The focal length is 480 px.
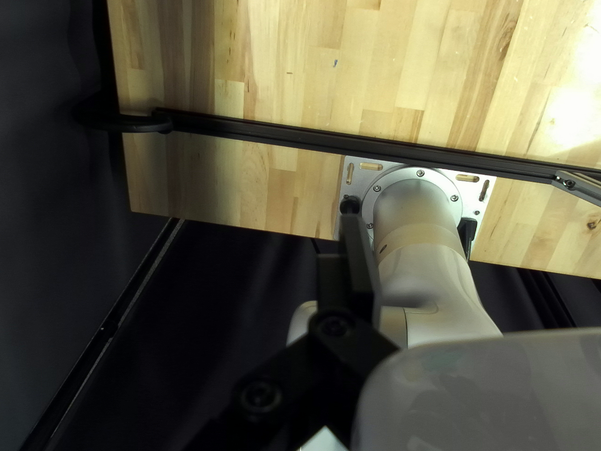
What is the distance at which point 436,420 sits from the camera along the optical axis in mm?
65

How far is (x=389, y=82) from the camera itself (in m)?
0.54

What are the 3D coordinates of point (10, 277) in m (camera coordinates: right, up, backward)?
(-0.335, -0.060, -0.554)

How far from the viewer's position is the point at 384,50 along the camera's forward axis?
527mm

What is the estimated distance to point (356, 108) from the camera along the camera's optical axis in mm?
564

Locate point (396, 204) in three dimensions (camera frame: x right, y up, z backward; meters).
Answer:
(0.106, 0.024, -0.529)

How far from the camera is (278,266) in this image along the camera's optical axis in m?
0.94

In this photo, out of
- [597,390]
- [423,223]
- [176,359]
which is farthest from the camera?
[176,359]

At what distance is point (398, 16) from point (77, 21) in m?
0.40

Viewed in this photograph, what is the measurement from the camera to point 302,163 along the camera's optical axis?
610 mm

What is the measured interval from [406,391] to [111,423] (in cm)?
72.4

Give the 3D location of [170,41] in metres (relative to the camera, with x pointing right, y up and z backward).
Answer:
(-0.147, 0.209, -0.550)

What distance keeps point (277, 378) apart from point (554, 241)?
63.2 cm

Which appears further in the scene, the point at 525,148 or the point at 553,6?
the point at 525,148

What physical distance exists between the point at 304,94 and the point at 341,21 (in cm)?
8.9

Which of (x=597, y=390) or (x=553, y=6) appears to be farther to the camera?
(x=553, y=6)

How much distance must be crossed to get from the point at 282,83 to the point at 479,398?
52.9cm

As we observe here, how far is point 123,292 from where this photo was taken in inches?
32.83

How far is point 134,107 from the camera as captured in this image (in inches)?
23.44

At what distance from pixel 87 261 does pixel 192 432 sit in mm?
295

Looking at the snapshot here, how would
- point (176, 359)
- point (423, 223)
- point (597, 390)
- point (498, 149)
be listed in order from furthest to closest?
point (176, 359)
point (498, 149)
point (423, 223)
point (597, 390)

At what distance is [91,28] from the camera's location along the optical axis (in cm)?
63.4

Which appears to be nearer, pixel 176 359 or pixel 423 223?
pixel 423 223
